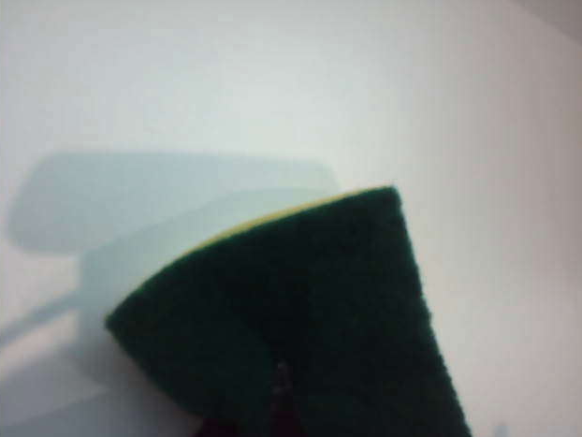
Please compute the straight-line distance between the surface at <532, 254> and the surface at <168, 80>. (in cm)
approximately 14 cm
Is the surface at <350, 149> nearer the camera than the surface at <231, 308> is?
no
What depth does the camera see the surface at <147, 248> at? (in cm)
approximately 11 cm
